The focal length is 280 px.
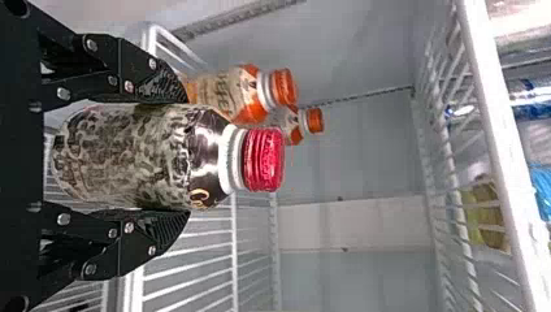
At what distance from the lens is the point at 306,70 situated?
435 millimetres

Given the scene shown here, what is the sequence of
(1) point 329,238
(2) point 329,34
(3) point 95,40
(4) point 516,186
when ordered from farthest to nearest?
(1) point 329,238
(2) point 329,34
(4) point 516,186
(3) point 95,40

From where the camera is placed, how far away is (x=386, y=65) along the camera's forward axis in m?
0.432

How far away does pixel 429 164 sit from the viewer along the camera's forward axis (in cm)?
46.7

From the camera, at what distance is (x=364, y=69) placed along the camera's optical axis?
44.0 cm

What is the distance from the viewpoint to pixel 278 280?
527 millimetres

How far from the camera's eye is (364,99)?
1.768 ft

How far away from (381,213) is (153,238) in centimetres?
43.6

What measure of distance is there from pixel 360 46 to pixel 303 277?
1.354ft

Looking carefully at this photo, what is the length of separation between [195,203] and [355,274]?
0.438m

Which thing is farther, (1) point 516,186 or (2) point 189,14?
(2) point 189,14

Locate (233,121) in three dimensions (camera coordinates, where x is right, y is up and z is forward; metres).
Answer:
(-0.049, 0.035, 0.296)

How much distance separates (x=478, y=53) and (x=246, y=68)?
19.8 cm

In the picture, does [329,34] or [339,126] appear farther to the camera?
[339,126]

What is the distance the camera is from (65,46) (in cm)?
10.0

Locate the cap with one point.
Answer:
(264, 160)

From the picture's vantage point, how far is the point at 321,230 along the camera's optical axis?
0.529 meters

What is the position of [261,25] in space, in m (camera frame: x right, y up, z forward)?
(-0.021, 0.150, 0.326)
